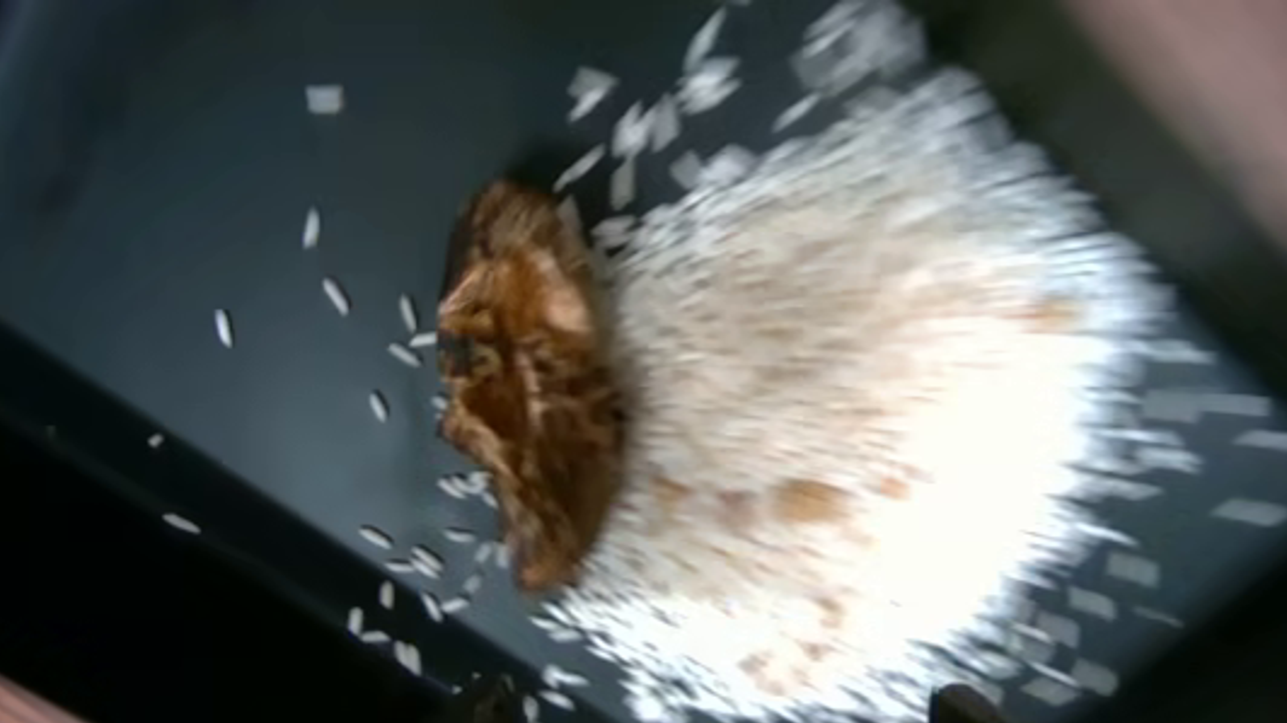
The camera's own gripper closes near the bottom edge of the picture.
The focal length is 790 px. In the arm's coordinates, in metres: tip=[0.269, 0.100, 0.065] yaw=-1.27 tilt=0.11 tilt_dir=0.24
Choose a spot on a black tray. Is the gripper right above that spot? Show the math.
Black tray: pixel (148, 158)
Spot straight below the gripper: (721, 496)
Error right in the image ~ -0.102 m
Error up in the image ~ 0.063 m
Image right, in the arm's axes = (cos(yaw), sin(yaw)) = (cos(-1.27), sin(-1.27)) = (0.296, -0.955)
Image up, in the arm's axes = (-sin(yaw), cos(yaw)) = (0.955, 0.296)
Move = error right * image right + error up * image up = -0.102 * (0.296, -0.955) + 0.063 * (0.955, 0.296) = (0.030, 0.116) m
Target = tip + move = (0.269, 0.100) + (0.030, 0.116) = (0.299, 0.216) m
Length of the move = sqrt(0.030**2 + 0.116**2) = 0.120 m
Lined up (within 0.02 m)? 0.120 >= 0.02, so no
